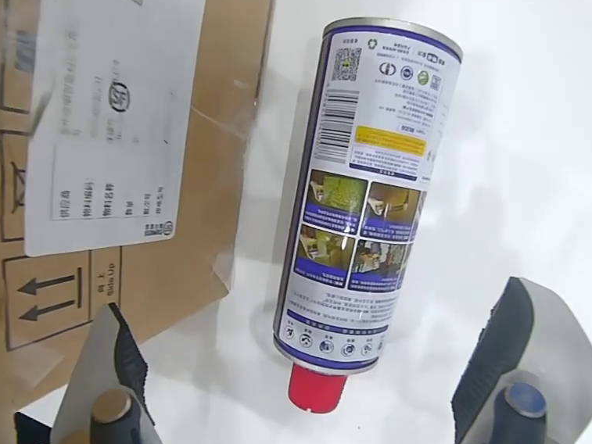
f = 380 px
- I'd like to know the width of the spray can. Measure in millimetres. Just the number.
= 60
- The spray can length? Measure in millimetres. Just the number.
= 201
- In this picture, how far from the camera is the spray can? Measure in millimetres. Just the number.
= 167
